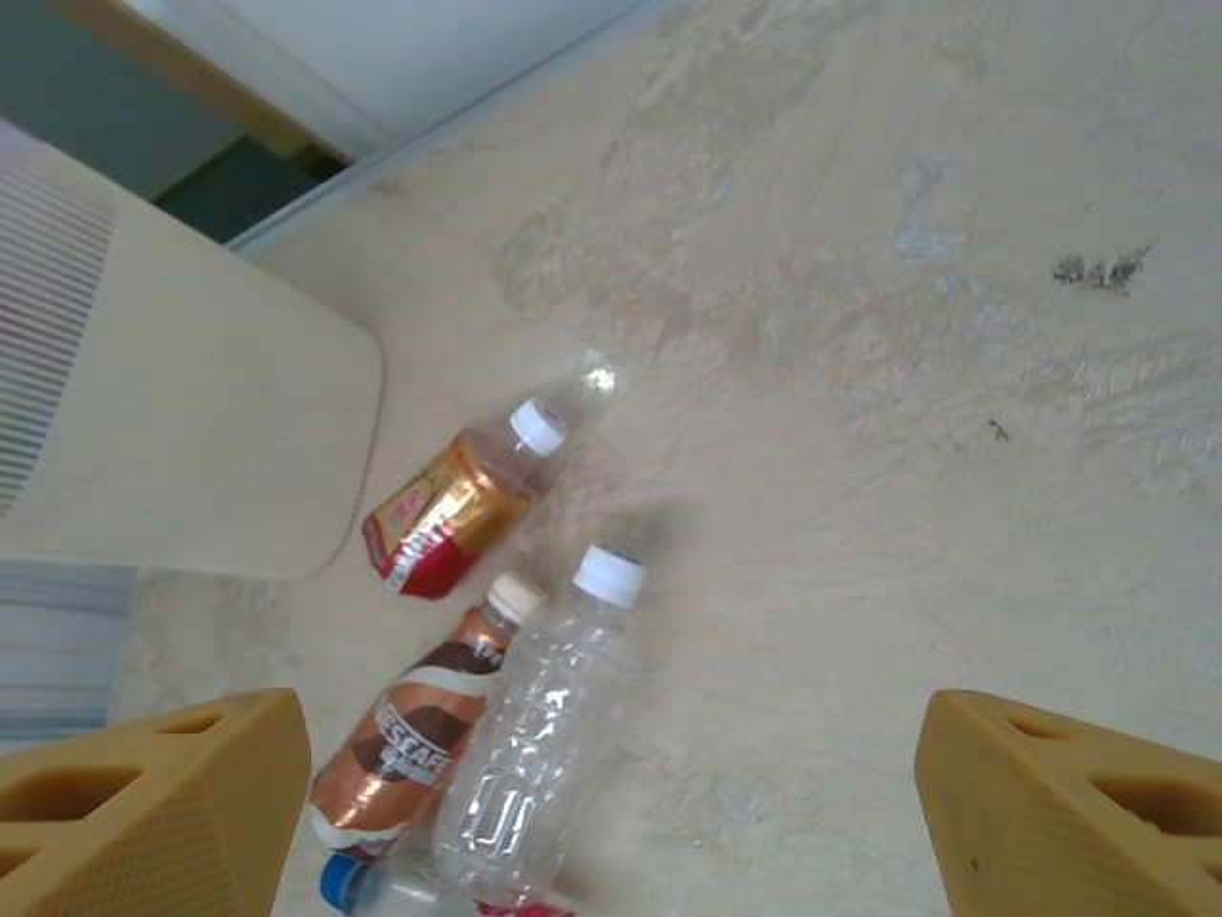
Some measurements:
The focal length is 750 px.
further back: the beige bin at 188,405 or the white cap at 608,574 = beige bin
